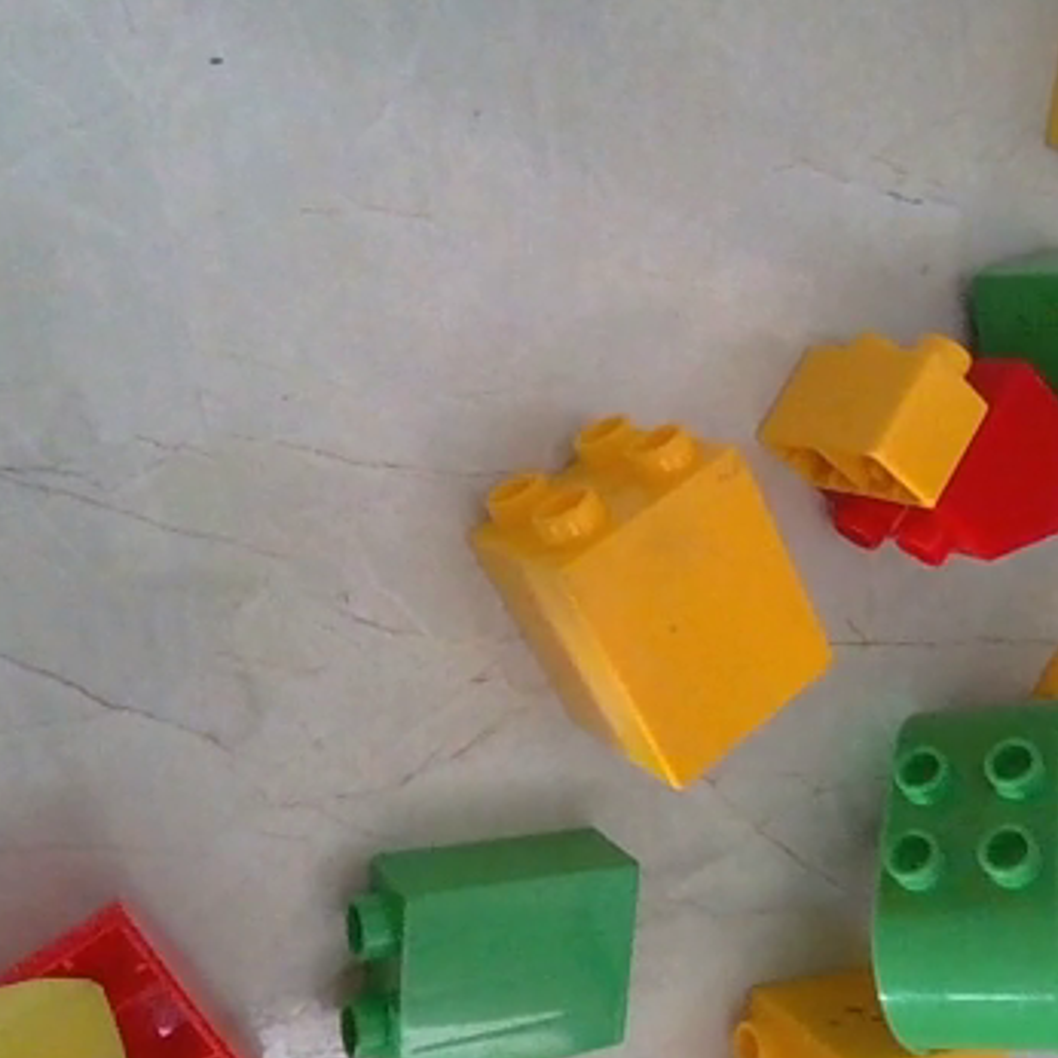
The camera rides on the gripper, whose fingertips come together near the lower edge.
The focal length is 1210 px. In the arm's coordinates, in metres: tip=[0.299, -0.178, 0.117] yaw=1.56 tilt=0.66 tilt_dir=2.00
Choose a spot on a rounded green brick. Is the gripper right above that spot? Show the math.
Rounded green brick: at (998, 876)
Going straight down, the gripper lands at: (322, 730)
Offset right in the picture ≈ 0.089 m
Offset up in the picture ≈ -0.028 m
Picture right, in the arm's axes = (cos(yaw), sin(yaw)) = (cos(1.56), sin(1.56)) = (0.011, 1.000)
Picture up, in the arm's axes = (-sin(yaw), cos(yaw)) = (-1.000, 0.011)
Move = offset right × picture right + offset up × picture up = 0.089 × (0.011, 1.000) + (-0.028) × (-1.000, 0.011) = (0.029, 0.089) m
Target = tip + move = (0.299, -0.178) + (0.029, 0.089) = (0.328, -0.089) m
Distance to move = √(0.029² + 0.089²) = 0.094 m
Lined up (within 0.02 m)? 0.094 ≥ 0.02, so no
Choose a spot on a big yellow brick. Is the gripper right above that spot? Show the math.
Big yellow brick: at (652, 600)
Going straight down, the gripper lands at: (322, 730)
Offset right in the picture ≈ 0.036 m
Offset up in the picture ≈ 0.020 m
Picture right, in the arm's axes = (cos(yaw), sin(yaw)) = (cos(1.56), sin(1.56)) = (0.011, 1.000)
Picture up, in the arm's axes = (-sin(yaw), cos(yaw)) = (-1.000, 0.011)
Move = offset right × picture right + offset up × picture up = 0.036 × (0.011, 1.000) + 0.020 × (-1.000, 0.011) = (-0.020, 0.036) m
Target = tip + move = (0.299, -0.178) + (-0.020, 0.036) = (0.279, -0.142) m
Distance to move = √((-0.020)² + 0.036²) = 0.041 m
Lined up (within 0.02 m)? 0.041 ≥ 0.02, so no
